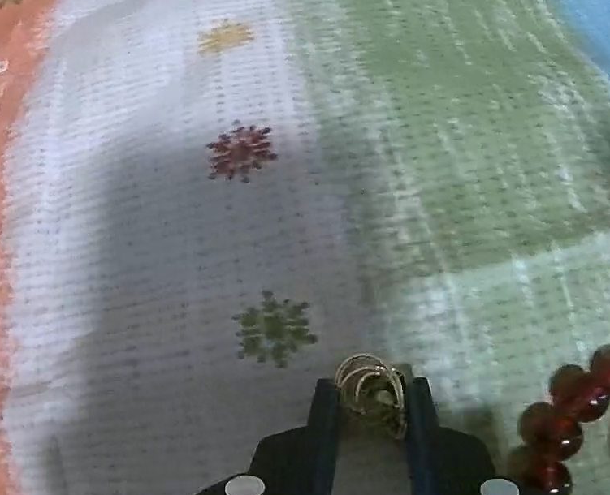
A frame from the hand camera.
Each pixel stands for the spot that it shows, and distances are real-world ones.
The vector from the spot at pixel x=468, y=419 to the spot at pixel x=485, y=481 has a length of 4 cm.
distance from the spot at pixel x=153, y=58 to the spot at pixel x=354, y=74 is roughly 8 cm
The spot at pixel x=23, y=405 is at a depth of 13 cm.
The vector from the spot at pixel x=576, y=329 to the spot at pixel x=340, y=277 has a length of 7 cm.
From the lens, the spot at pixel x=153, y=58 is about 18 cm away.
